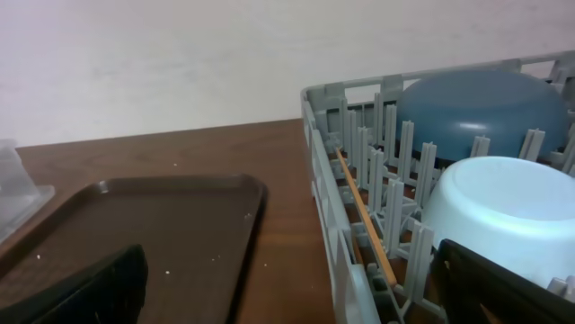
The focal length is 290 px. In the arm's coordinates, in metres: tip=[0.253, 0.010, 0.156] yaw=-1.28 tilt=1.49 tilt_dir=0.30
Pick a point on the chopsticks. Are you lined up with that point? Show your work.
Chopsticks: pixel (364, 220)
Where the gripper would land if lowered vertically: below the picture
Error right in the picture: about 0.062 m
Error up in the picture: about 0.169 m
Picture right, in the arm's axes = (cos(yaw), sin(yaw)) = (cos(-1.28), sin(-1.28)) = (0.287, -0.958)
Picture up, in the arm's axes = (-sin(yaw), cos(yaw)) = (0.958, 0.287)
Move = error right * picture right + error up * picture up = 0.062 * (0.287, -0.958) + 0.169 * (0.958, 0.287) = (0.180, -0.011) m
New position = tip + move = (0.253, 0.010) + (0.180, -0.011) = (0.433, -0.001) m
Distance to move = sqrt(0.180^2 + (-0.011)^2) = 0.180 m
Lined up (within 0.02 m)? 0.180 >= 0.02, so no
